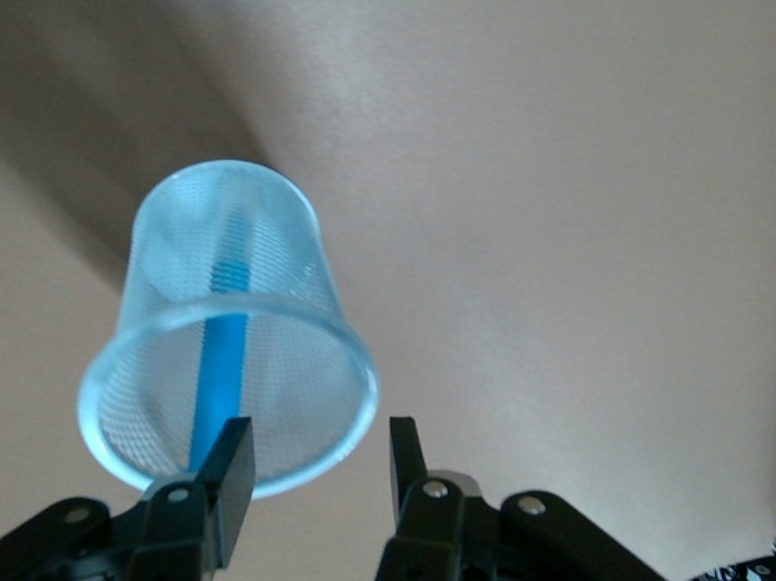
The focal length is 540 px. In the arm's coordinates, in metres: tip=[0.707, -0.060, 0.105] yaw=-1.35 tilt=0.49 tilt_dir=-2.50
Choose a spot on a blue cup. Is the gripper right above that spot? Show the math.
Blue cup: at (228, 332)
Going straight down, the gripper lands at: (293, 319)
Gap right in the picture ≈ -0.024 m
Gap up in the picture ≈ 0.015 m, ignoring height (the point only appears below the landing spot because of the viewpoint)
Picture right, in the arm's axes = (cos(yaw), sin(yaw)) = (cos(-1.35), sin(-1.35)) = (0.219, -0.976)
Picture up, in the arm's axes = (-sin(yaw), cos(yaw)) = (0.976, 0.219)
Move = gap right * picture right + gap up * picture up = -0.024 * (0.219, -0.976) + 0.015 * (0.976, 0.219) = (0.009, 0.027) m
Target = tip + move = (0.707, -0.060) + (0.009, 0.027) = (0.716, -0.033) m
Length of the move = sqrt(0.009^2 + 0.027^2) = 0.028 m
Lined up (within 0.02 m)? 0.028 >= 0.02, so no
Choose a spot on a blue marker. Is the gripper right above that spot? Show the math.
Blue marker: at (216, 380)
Going straight down, the gripper lands at: (293, 319)
Gap right in the picture ≈ -0.030 m
Gap up in the picture ≈ 0.006 m, ignoring height (the point only appears below the landing spot because of the viewpoint)
Picture right, in the arm's axes = (cos(yaw), sin(yaw)) = (cos(-1.35), sin(-1.35)) = (0.219, -0.976)
Picture up, in the arm's axes = (-sin(yaw), cos(yaw)) = (0.976, 0.219)
Move = gap right * picture right + gap up * picture up = -0.030 * (0.219, -0.976) + 0.006 * (0.976, 0.219) = (-0.001, 0.031) m
Target = tip + move = (0.707, -0.060) + (-0.001, 0.031) = (0.706, -0.029) m
Length of the move = sqrt((-0.001)^2 + 0.031^2) = 0.031 m
Lined up (within 0.02 m)? 0.031 >= 0.02, so no
